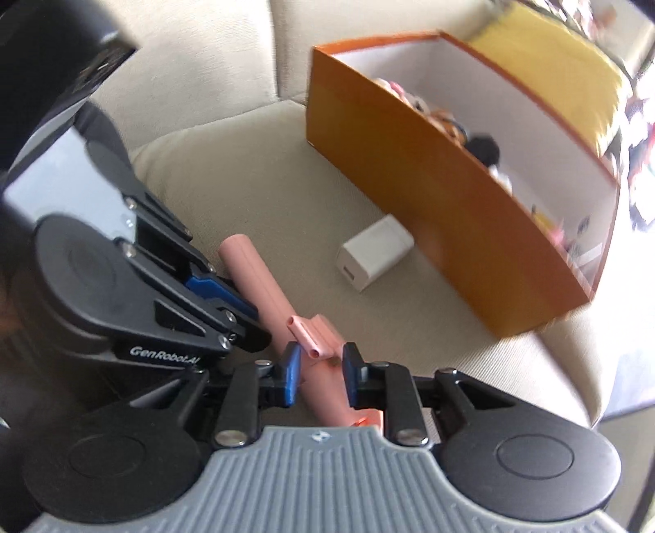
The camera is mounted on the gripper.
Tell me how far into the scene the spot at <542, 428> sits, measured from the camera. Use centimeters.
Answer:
5.2 cm
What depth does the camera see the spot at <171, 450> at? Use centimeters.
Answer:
5.0 cm
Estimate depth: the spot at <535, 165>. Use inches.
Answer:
12.4 in
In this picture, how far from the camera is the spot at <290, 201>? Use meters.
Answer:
0.252 m
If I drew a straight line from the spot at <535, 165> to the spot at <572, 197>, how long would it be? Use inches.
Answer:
2.7 in
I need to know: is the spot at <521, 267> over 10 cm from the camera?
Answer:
yep
